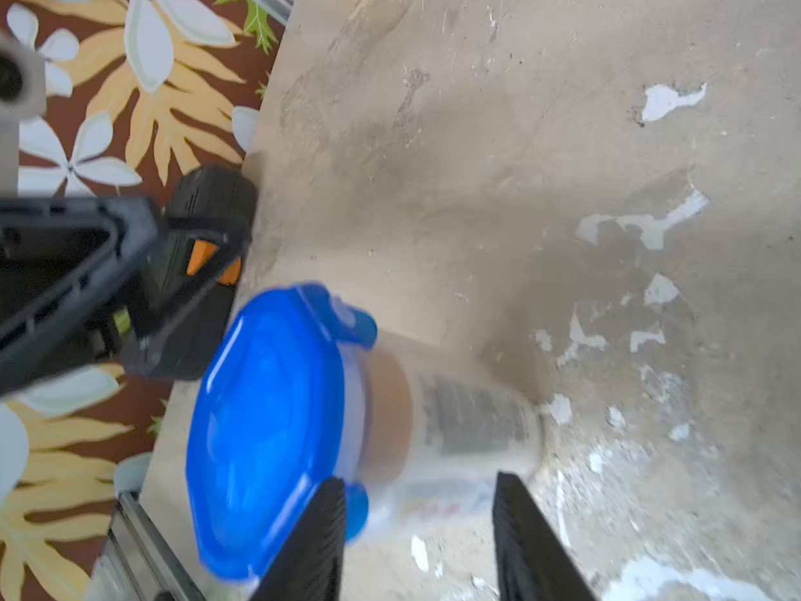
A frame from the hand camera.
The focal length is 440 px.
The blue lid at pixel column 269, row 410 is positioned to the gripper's left.
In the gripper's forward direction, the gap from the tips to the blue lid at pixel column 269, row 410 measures 4 centimeters.
